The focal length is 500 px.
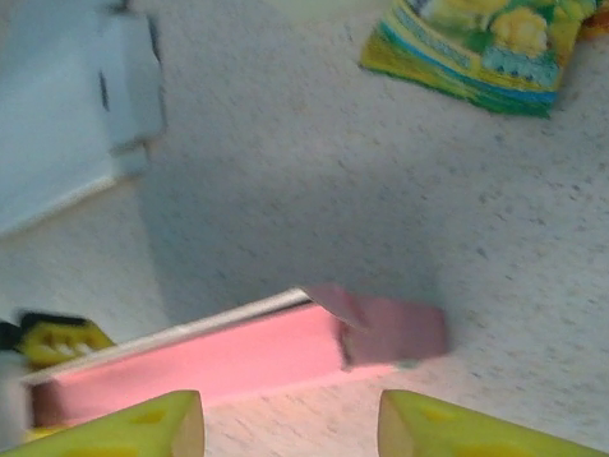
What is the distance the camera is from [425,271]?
0.304 meters

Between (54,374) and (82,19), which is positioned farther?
(82,19)

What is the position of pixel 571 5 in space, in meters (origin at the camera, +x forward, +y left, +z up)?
(0.257, -0.135, 0.113)

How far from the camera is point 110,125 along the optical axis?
1.509ft

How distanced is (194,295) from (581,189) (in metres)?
0.274

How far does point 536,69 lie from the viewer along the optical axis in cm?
26.4

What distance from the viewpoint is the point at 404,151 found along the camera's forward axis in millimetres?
326

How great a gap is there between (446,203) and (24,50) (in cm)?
53.3

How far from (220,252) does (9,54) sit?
0.441 m

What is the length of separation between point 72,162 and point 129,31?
0.139m

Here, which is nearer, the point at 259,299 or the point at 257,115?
the point at 259,299

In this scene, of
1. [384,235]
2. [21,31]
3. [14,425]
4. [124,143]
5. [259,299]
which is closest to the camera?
[14,425]

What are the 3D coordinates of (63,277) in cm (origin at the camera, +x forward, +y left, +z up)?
(48.3, 23.9, -4.9)

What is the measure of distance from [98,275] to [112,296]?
31mm

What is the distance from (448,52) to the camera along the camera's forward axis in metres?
0.299

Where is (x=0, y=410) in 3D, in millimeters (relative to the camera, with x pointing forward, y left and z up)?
(182, 115, -69)

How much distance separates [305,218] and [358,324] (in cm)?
17.5

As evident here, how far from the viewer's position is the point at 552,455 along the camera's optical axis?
0.218ft

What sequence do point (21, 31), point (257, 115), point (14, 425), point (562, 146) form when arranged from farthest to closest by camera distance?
point (21, 31), point (257, 115), point (562, 146), point (14, 425)

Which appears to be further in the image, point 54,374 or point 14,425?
point 54,374

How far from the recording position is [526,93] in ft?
0.889

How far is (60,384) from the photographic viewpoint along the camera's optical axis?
24.7 cm

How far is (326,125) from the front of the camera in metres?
0.360
